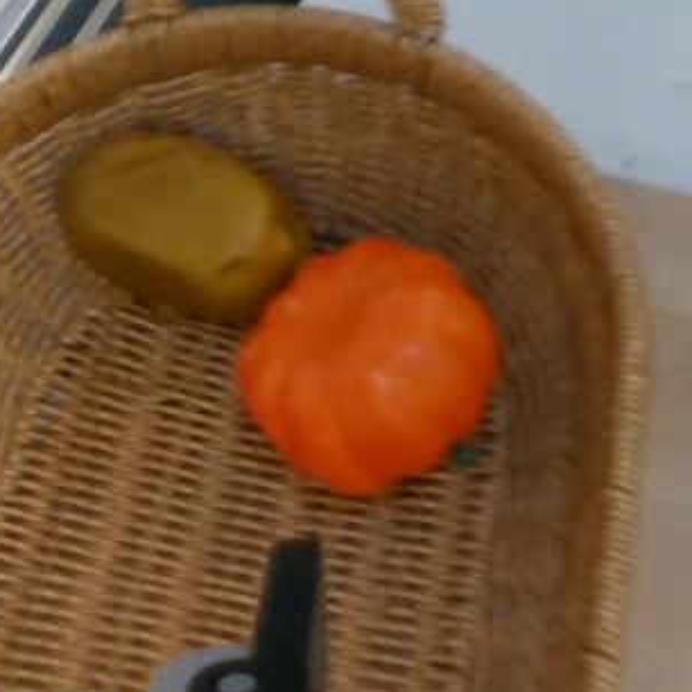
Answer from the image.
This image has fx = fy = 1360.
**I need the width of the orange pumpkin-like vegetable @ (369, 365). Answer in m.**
0.077

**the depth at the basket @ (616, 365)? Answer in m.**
0.385

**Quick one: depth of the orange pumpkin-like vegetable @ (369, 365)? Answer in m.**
0.399

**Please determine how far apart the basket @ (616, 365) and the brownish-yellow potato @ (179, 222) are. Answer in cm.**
14.8

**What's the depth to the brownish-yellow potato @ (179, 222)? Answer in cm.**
43.9

